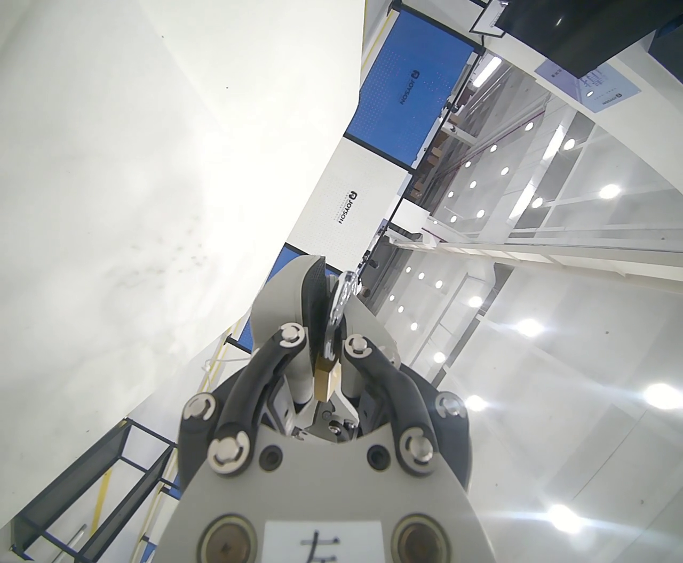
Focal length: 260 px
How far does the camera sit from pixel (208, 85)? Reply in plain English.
The camera sees pixel (208, 85) at a depth of 154 mm.
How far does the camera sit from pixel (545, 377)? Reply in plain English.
The camera sees pixel (545, 377) at a depth of 6833 mm.
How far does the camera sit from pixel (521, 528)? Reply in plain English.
The camera sees pixel (521, 528) at a depth of 5532 mm.
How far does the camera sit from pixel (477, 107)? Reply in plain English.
The camera sees pixel (477, 107) at a depth of 11113 mm.
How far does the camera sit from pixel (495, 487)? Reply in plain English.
The camera sees pixel (495, 487) at a depth of 6566 mm.
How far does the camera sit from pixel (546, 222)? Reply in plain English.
The camera sees pixel (546, 222) at a depth of 7960 mm.
